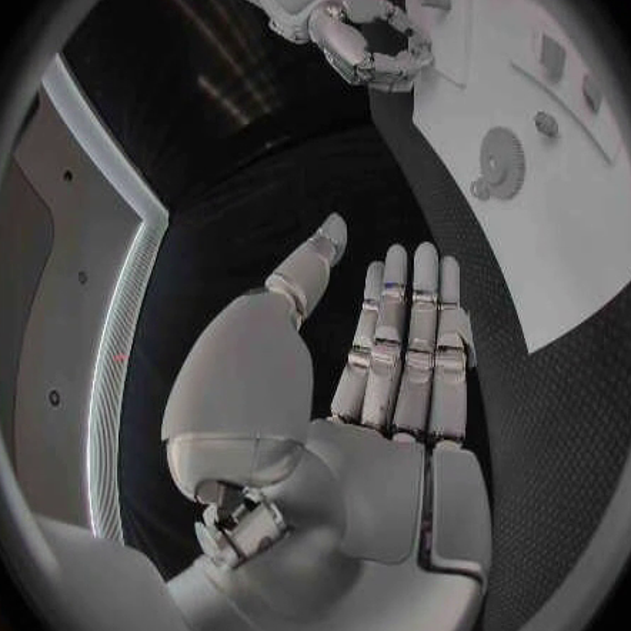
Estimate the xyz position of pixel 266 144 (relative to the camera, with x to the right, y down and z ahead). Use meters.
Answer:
(-0.326, -0.884, 1.048)

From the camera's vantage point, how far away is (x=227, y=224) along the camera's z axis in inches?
39.02

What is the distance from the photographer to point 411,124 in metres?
0.31

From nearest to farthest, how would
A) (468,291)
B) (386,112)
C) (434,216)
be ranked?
(468,291)
(434,216)
(386,112)

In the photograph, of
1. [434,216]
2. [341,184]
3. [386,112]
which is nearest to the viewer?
[434,216]

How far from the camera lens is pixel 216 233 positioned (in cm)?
99.9

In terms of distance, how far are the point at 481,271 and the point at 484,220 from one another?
0.06 meters

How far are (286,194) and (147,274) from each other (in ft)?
3.68

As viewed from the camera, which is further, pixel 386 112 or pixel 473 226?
pixel 386 112

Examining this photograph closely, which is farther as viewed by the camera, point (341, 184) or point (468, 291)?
point (341, 184)

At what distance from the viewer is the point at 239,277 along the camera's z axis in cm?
82.6

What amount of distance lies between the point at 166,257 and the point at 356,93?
1483mm

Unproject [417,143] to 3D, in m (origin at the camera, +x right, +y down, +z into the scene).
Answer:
(0.221, -0.301, 0.322)

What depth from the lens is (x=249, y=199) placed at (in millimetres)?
1008

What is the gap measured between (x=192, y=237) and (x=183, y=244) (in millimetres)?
83

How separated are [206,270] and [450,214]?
1042mm

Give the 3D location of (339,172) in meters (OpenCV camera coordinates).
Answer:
(0.114, -0.569, 0.854)

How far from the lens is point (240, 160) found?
1.12 meters

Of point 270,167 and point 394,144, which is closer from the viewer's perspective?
point 394,144

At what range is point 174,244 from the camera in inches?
44.75

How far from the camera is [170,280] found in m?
1.02

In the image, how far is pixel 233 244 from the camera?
0.91 m

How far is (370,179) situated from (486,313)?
74.3 cm
